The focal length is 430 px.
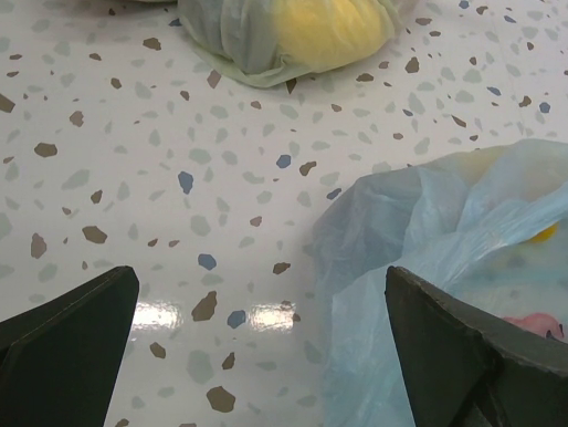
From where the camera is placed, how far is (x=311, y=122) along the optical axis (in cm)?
40.9

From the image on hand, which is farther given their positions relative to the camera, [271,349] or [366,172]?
[366,172]

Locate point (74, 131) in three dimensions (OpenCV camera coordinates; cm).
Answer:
(-18.4, -7.2, 37.4)

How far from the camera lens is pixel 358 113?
42.0 centimetres

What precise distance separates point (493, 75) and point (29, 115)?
1.526 ft

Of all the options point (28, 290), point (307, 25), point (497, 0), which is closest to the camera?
point (28, 290)

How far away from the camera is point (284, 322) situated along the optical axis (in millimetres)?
333

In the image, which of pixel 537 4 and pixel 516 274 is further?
pixel 537 4

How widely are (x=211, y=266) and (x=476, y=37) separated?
393mm

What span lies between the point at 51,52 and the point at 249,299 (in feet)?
0.987

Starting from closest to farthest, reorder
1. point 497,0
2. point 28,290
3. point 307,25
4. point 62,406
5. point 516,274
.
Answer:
point 62,406 < point 28,290 < point 307,25 < point 516,274 < point 497,0

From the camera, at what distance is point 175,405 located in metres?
0.302

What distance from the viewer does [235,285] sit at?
0.340 m

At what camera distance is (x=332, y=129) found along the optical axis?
0.408 m

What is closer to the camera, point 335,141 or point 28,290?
point 28,290

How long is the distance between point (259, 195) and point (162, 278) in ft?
0.344

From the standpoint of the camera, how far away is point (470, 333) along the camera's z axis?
0.087 m

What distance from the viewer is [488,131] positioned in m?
0.431

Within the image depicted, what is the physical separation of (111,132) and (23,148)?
0.238 ft

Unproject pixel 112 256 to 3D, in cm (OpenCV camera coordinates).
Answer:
(-13.5, 3.3, 33.7)

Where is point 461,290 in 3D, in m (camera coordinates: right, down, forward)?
(0.149, 0.064, 0.361)

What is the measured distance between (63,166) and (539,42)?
0.525 metres

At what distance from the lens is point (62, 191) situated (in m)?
0.352
